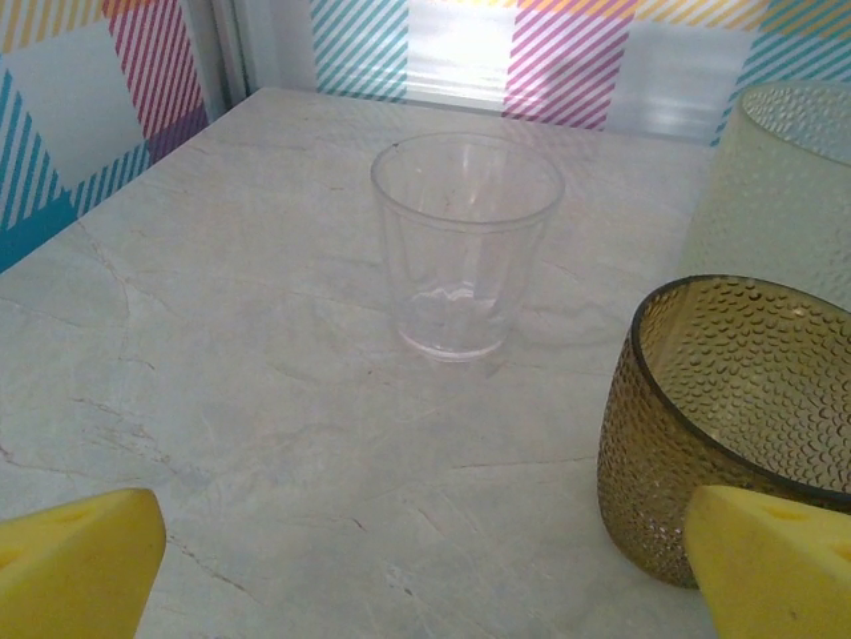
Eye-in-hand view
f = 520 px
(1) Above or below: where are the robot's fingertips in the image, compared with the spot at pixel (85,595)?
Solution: above
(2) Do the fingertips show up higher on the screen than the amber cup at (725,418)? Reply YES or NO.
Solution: NO
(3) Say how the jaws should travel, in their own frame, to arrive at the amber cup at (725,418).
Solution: 104 millimeters right, then 34 millimeters down, then 75 millimeters forward
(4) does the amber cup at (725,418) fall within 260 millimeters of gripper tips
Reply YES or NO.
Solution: YES
